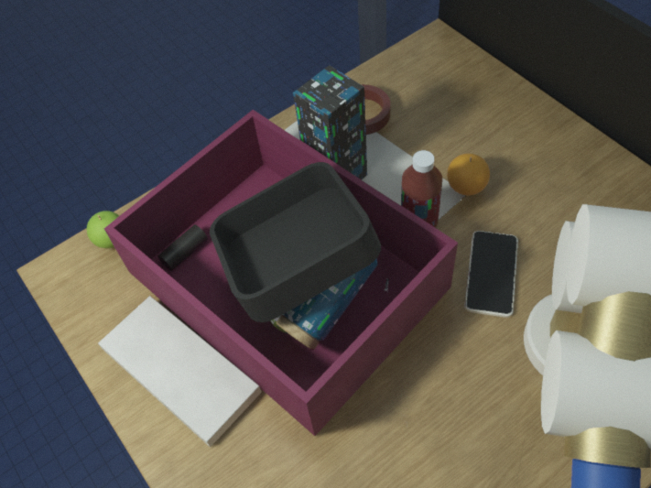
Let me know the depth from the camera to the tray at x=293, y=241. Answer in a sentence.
I'd estimate 96.7 centimeters.
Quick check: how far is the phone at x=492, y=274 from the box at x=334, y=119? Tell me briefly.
~32.8 centimeters
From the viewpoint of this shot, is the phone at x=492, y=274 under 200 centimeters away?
yes
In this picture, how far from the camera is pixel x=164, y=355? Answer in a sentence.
I'd say 98.6 centimeters.
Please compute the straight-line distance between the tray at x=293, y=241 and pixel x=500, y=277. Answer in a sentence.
They're about 31.7 centimeters apart.
